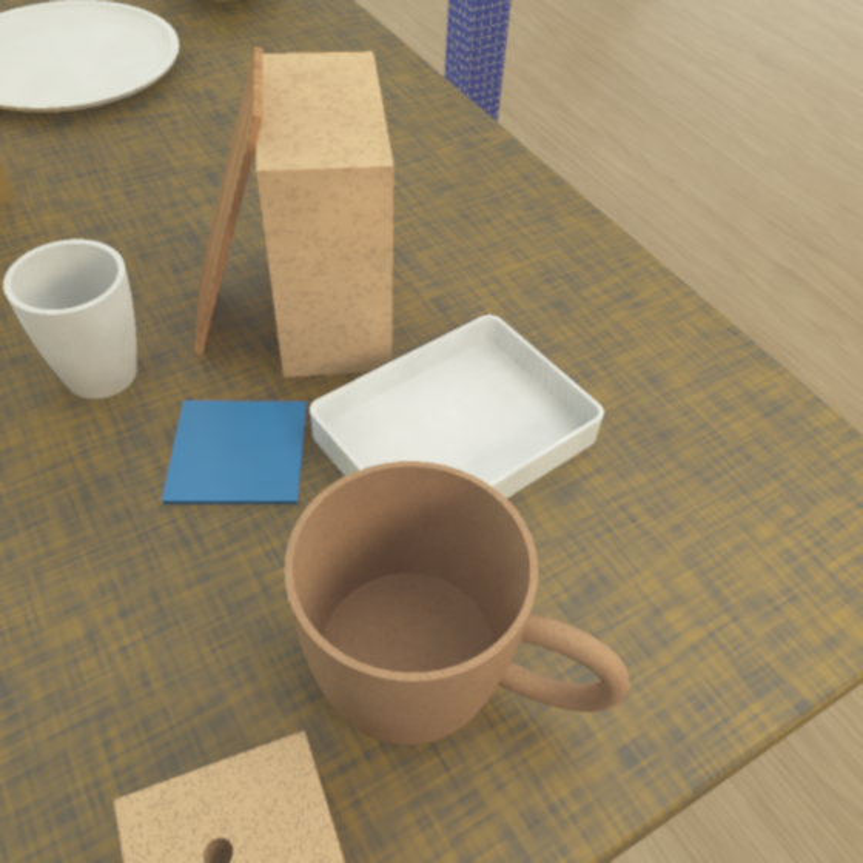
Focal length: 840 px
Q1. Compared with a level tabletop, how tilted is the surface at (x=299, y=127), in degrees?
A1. 0

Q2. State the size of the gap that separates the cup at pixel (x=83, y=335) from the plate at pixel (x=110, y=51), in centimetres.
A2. 23.2

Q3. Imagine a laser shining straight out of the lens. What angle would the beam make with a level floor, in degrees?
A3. 50

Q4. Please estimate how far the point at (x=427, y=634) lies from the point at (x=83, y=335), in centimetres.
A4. 20.6

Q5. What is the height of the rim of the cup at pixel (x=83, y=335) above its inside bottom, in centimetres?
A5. 6.0

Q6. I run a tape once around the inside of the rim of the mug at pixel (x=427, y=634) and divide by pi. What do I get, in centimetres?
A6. 8.1

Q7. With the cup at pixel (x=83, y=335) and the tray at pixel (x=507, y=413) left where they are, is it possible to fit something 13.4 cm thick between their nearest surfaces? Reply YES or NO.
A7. NO

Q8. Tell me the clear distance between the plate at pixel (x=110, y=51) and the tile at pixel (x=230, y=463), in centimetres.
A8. 29.0

